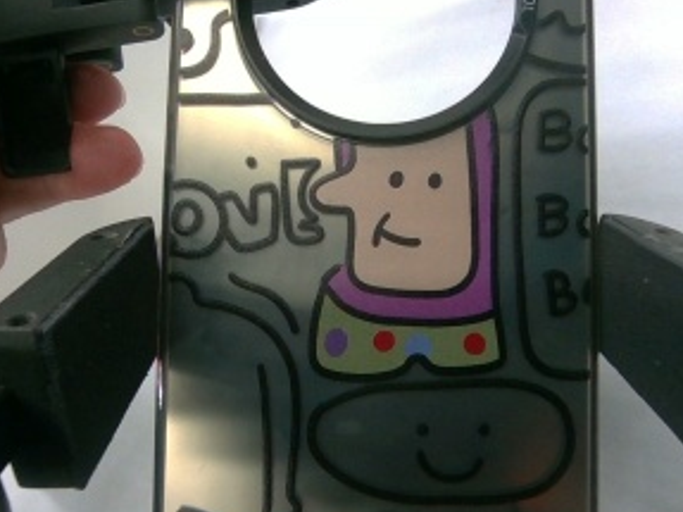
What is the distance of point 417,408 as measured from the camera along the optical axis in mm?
97

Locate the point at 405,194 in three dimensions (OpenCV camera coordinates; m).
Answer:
(0.012, -0.012, 0.100)

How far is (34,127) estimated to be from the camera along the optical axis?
0.141 meters

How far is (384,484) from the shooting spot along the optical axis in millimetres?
96

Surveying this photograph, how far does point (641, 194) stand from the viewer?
0.468 feet

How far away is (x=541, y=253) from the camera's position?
0.098 metres

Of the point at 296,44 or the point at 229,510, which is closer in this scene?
the point at 229,510

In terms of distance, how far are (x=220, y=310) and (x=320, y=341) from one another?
20mm

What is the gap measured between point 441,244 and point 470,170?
0.015 m

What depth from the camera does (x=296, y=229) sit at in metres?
0.100

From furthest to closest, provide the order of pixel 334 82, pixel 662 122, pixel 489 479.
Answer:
pixel 334 82 > pixel 662 122 > pixel 489 479

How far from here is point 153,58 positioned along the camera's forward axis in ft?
0.875

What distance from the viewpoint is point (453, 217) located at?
0.326 feet

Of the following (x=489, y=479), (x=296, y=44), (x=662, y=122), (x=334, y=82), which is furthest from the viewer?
(x=296, y=44)

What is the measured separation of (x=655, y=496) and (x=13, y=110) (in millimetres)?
186

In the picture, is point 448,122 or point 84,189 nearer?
point 448,122

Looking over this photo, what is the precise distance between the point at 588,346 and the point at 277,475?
63mm

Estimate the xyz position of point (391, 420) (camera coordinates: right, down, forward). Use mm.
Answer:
(9, 31, 97)

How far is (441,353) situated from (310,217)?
36 millimetres

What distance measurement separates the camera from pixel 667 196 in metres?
0.138

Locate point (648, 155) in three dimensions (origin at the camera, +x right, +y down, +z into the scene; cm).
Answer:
(8.6, -2.8, 14.5)

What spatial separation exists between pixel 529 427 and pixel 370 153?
0.060m

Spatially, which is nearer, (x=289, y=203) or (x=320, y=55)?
(x=289, y=203)
